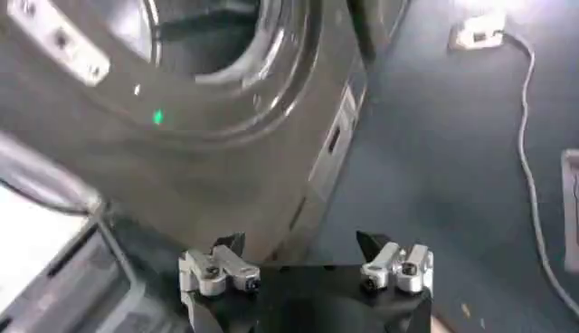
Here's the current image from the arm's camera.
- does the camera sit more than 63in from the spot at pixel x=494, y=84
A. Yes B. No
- B.
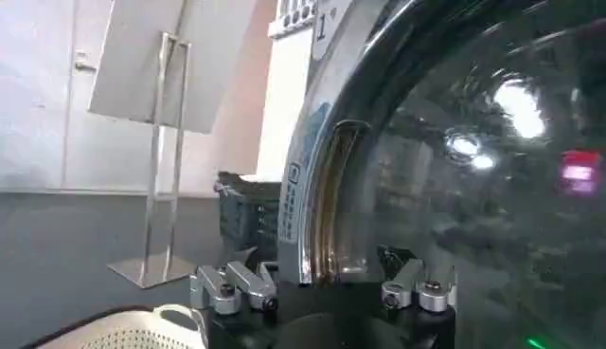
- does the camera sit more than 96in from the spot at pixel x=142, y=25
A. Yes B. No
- B.
